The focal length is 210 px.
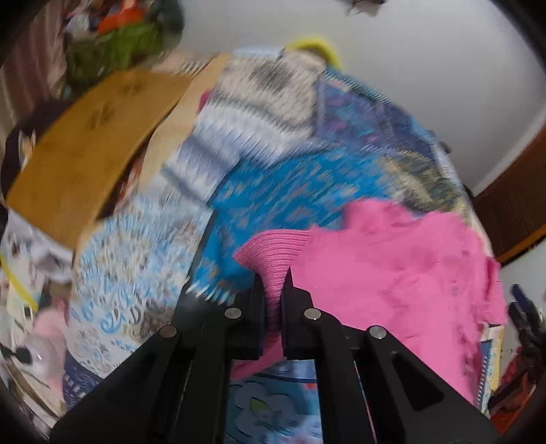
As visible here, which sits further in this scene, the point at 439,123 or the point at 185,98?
the point at 439,123

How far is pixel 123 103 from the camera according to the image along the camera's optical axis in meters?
0.332

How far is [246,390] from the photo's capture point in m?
0.117

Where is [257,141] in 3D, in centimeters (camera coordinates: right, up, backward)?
(-2.8, 13.4, -33.9)

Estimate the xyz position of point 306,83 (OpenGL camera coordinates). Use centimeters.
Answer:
(7.5, 31.8, -41.0)

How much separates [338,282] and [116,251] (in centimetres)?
19.4

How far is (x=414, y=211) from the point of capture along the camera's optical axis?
0.737 feet

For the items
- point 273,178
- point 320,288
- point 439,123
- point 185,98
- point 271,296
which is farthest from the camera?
point 439,123

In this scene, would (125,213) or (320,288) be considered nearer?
(320,288)

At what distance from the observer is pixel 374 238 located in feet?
0.537

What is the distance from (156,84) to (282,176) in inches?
17.13

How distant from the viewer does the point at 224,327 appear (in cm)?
6.5

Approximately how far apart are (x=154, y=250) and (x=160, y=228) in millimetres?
27

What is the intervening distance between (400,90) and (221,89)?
1.321 metres

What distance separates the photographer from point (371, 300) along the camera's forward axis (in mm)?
124

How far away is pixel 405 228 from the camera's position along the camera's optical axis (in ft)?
0.554

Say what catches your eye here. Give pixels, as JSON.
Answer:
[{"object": "wooden board", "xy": [85, 153]}]

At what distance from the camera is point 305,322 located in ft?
0.223
